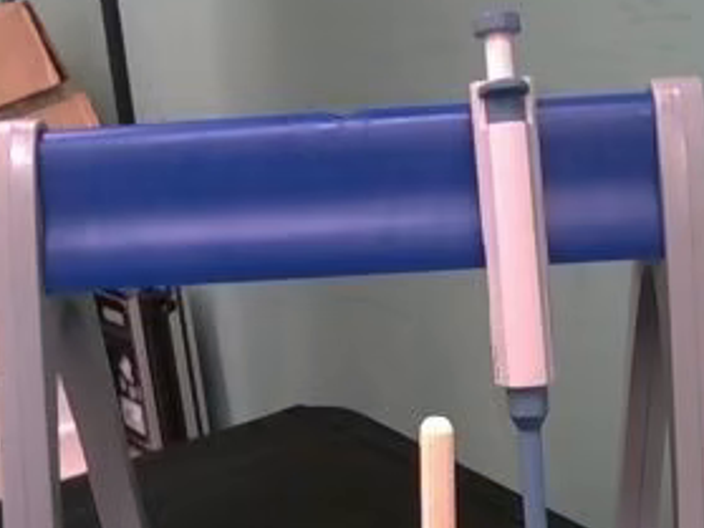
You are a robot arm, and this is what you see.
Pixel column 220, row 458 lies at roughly 73.3 cm from the camera.
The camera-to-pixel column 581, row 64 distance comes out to 88.0 cm.
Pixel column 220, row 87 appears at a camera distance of 146.6 cm.
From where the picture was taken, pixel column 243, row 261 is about 41.3 cm away.
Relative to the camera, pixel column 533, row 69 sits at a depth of 93.2 cm.
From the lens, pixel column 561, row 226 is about 40.3 cm away.
